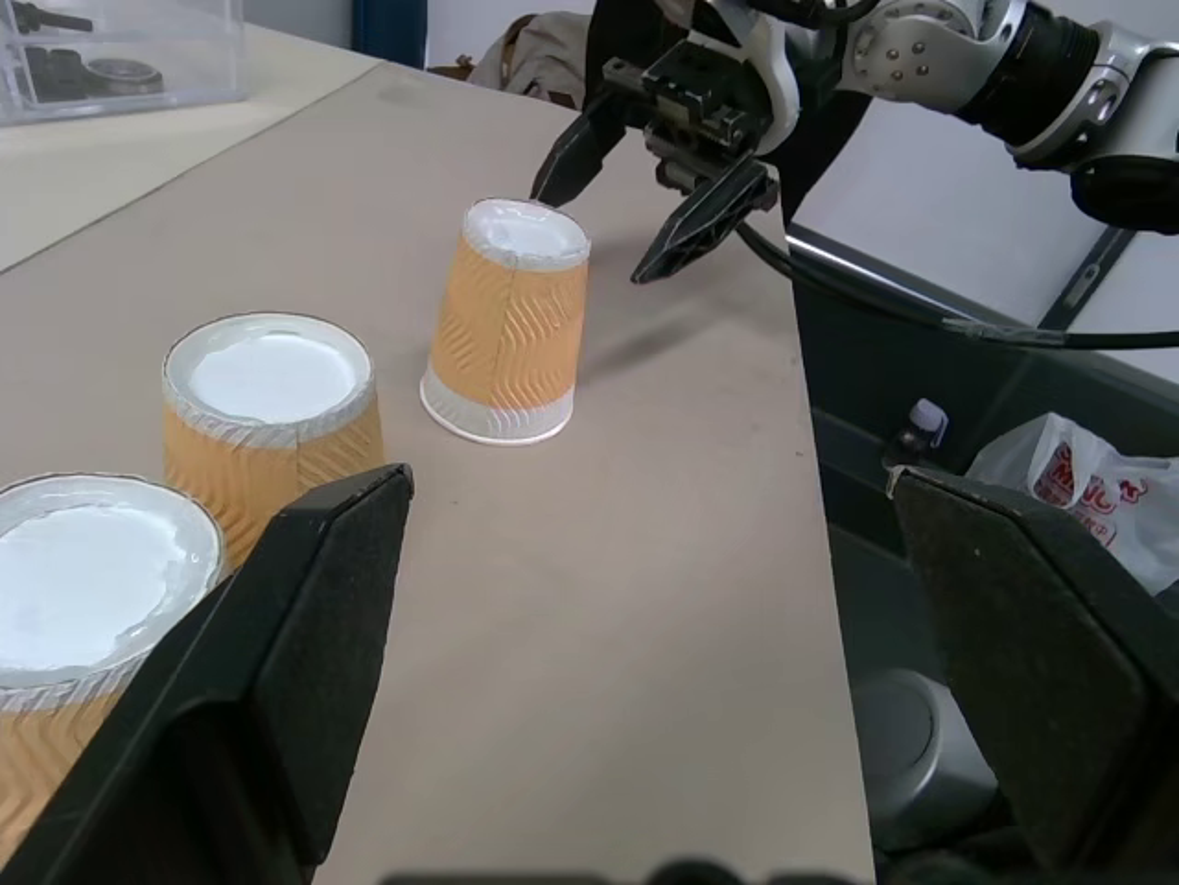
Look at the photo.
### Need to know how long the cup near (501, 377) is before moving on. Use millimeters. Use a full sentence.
From one end to the other, the cup near (501, 377) is roughly 112 mm.

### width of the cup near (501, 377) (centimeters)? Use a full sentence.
The width across the cup near (501, 377) works out to 6.4 cm.

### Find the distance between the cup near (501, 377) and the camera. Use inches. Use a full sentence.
The cup near (501, 377) sits 12.9 in from the camera.

